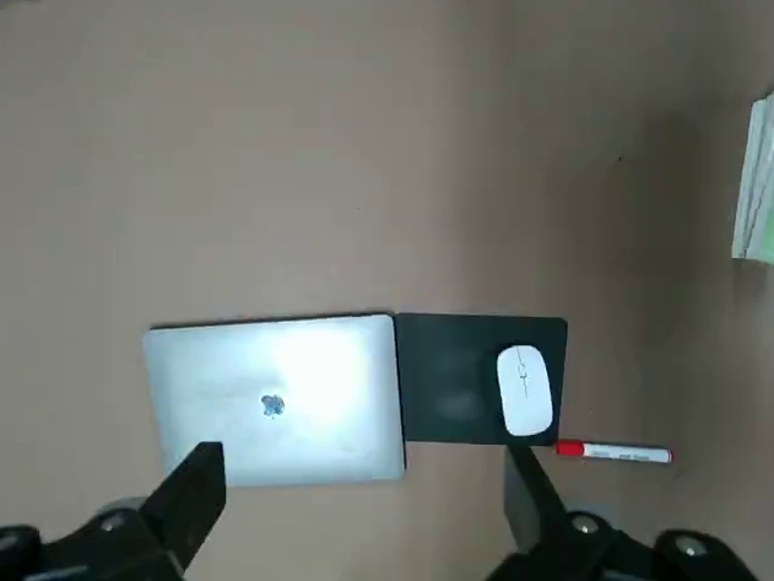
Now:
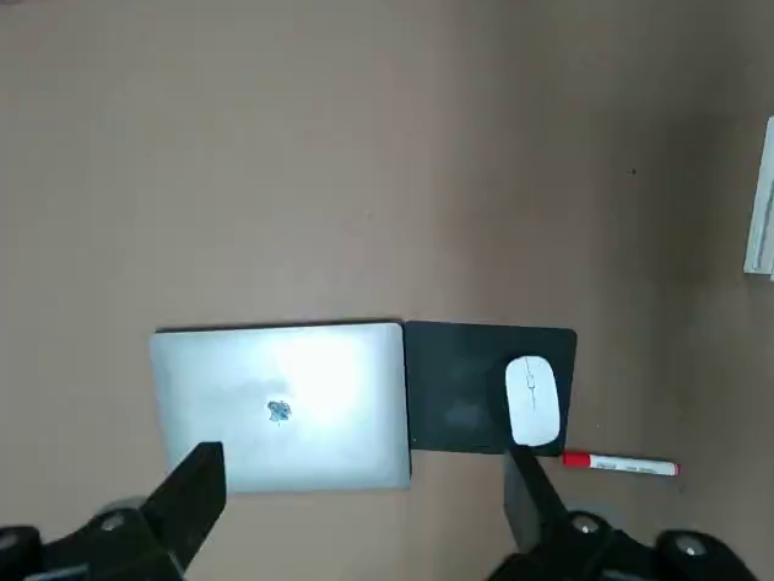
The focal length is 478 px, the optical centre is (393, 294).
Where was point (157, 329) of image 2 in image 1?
[151, 327]
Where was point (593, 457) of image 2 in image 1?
[586, 446]
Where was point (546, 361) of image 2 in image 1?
[537, 350]
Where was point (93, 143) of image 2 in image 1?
[86, 143]
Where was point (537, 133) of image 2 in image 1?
[523, 124]
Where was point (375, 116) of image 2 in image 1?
[363, 111]
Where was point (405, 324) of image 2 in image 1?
[396, 316]
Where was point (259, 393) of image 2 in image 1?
[253, 388]
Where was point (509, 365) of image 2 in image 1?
[501, 355]
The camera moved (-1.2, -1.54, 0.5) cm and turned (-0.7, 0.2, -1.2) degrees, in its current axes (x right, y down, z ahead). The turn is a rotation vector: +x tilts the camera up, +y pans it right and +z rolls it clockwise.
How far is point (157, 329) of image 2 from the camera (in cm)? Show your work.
In image 1: (151, 327)
Lens distortion: small
With the camera's turn undone = (151, 327) rotated by (0.7, -0.2, 1.2) degrees = (148, 316)
Parallax in y = 316 - 329 = -13 px
Pixels from centre = 316 - 294 = 22 px
Depth = (focal length * move down - pixels from centre * move ahead) / parallax = (478 * (-1.54) - 22 * 0.5) / (-13) = (-736.12 - 11) / (-13) = -747.12 / (-13) = 57.5 cm
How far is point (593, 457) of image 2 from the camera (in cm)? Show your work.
In image 1: (586, 446)
Lens distortion: small
With the camera's turn undone = (586, 446) rotated by (0.7, -0.2, 1.2) degrees = (580, 443)
Parallax in y = 443 - 457 = -14 px
Pixels from centre = 443 - 294 = 149 px
Depth = (focal length * move down - pixels from centre * move ahead) / parallax = (478 * (-1.54) - 149 * 0.5) / (-14) = (-736.12 - 74.5) / (-14) = -810.62 / (-14) = 57.9 cm
